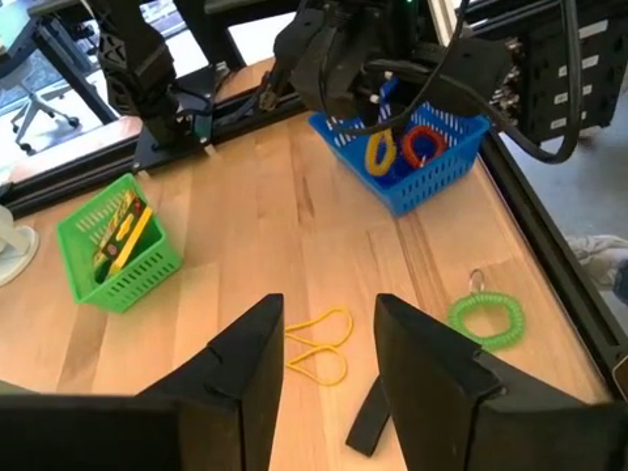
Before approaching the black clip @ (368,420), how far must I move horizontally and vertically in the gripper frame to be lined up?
4.6 cm right, then 17.0 cm down
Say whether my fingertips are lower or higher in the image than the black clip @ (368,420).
higher
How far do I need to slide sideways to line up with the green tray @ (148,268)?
16.0 cm left
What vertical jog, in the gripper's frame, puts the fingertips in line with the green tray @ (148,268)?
12.7 cm down
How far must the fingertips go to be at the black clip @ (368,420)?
22.8 cm
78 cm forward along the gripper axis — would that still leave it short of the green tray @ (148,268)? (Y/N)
N
